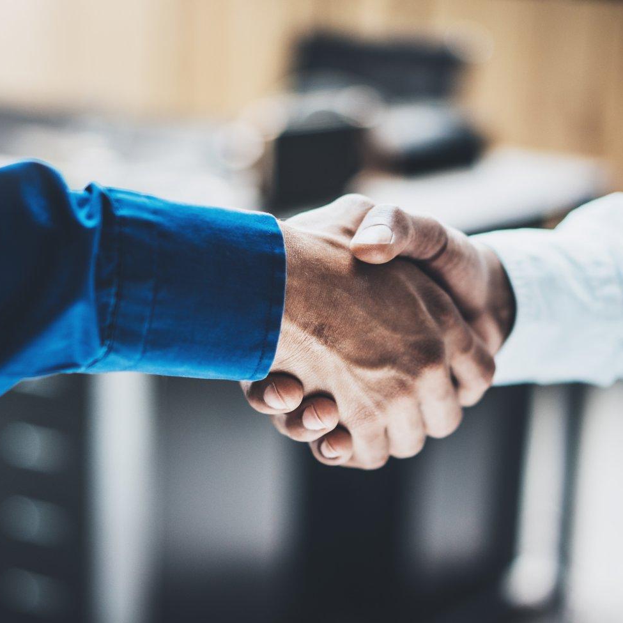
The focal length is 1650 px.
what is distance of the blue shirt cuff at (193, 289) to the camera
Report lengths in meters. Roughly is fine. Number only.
0.73
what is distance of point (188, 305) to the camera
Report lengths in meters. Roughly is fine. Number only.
0.73
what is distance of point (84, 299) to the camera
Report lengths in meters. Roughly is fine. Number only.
0.70
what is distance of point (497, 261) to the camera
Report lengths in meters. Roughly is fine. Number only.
0.87
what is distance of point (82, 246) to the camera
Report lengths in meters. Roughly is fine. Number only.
0.70
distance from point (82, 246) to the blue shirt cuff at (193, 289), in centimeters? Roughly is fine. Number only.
5
